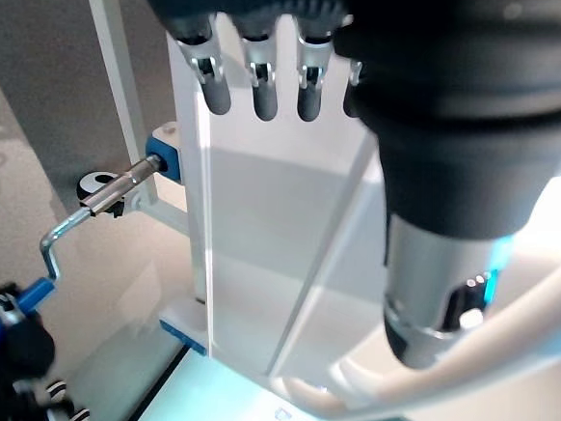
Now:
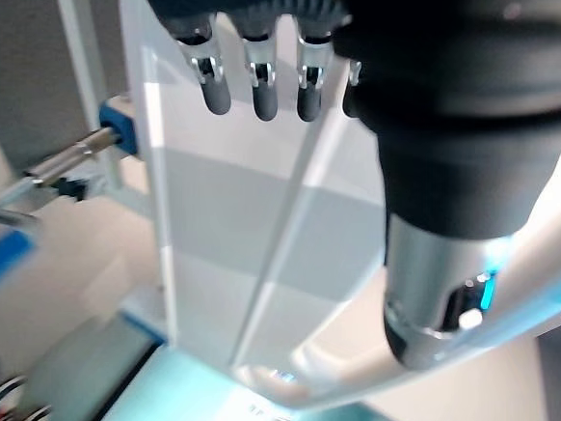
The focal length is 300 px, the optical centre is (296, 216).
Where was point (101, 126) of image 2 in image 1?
[146, 155]
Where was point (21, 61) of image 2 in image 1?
[62, 89]
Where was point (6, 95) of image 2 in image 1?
[49, 121]
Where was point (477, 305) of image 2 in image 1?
on the gripper
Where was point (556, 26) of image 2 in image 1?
on the gripper
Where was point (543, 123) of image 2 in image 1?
on the gripper
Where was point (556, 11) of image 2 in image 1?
on the gripper
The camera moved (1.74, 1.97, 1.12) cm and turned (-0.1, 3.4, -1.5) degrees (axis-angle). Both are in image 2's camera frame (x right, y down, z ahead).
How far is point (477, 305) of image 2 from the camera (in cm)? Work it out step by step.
Same point in image 1: it moves with the camera, so can't triangulate
Estimated depth: about 8.0 cm
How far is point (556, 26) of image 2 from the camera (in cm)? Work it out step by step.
Same point in image 1: it moves with the camera, so can't triangulate
Estimated depth: about 4.1 cm
